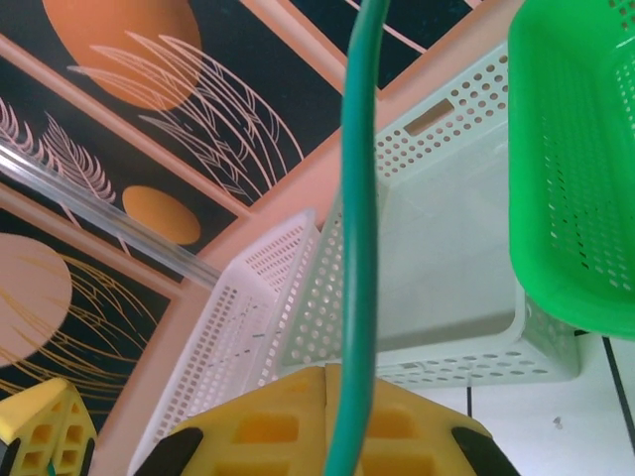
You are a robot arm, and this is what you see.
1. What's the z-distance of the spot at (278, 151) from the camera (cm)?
~63.7 centimetres.
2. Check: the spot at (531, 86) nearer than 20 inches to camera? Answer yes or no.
Yes.
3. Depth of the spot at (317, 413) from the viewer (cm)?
~6.8 centimetres.
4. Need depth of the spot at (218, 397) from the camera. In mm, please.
~583 millimetres.
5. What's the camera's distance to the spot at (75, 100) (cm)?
~65.3 centimetres.
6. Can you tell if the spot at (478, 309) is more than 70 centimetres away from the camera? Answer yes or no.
No.
